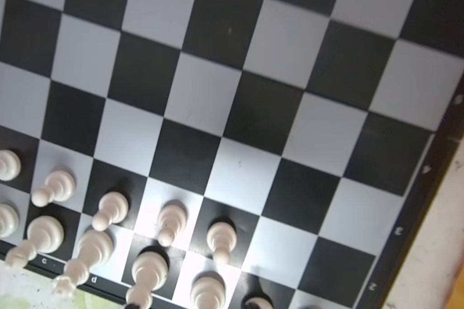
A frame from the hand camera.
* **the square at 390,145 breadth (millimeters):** 31
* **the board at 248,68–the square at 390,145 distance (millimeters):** 77
